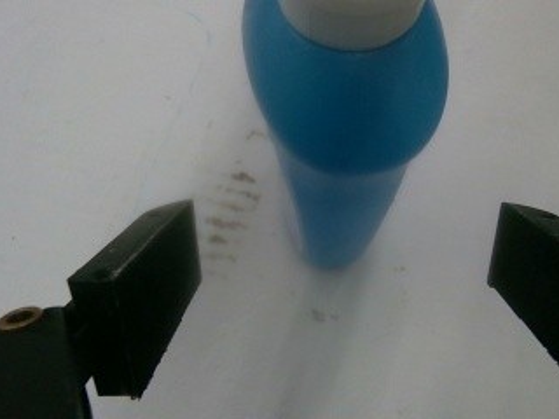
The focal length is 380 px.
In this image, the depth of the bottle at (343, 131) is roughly 88 mm.
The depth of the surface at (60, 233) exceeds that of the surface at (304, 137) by 166 mm.
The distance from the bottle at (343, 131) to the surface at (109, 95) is 248 mm.
